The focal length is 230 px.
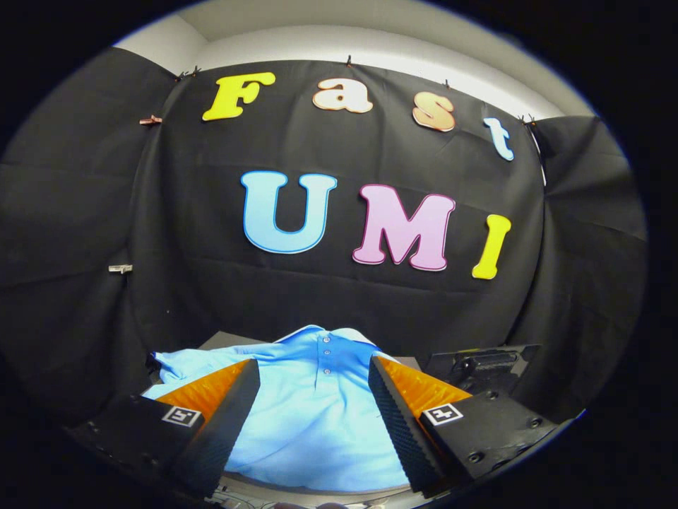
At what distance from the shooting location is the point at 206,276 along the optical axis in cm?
70.4

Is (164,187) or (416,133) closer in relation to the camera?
(164,187)

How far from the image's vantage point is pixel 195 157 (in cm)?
61.9

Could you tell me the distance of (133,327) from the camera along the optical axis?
22.18 inches

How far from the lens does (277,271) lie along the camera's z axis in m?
0.734

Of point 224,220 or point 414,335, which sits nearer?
point 224,220

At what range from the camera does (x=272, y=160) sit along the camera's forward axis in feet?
2.203

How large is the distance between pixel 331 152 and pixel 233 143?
34.7cm

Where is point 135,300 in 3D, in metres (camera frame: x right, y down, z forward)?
(-0.756, 0.194, 0.573)

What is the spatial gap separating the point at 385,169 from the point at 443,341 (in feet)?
2.666

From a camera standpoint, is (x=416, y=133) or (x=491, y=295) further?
(x=491, y=295)

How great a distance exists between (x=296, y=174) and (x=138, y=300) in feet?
2.630

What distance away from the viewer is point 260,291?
0.736 m

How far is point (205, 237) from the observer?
2.223ft

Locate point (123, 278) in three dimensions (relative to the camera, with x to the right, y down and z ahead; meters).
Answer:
(-0.755, 0.095, 0.523)

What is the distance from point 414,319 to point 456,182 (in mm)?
623

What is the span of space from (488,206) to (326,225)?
0.678 metres

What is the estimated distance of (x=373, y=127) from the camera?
701 millimetres

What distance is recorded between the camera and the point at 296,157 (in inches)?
26.95

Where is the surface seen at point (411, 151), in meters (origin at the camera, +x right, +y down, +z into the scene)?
(0.275, -0.431, 0.726)

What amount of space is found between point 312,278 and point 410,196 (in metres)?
0.471
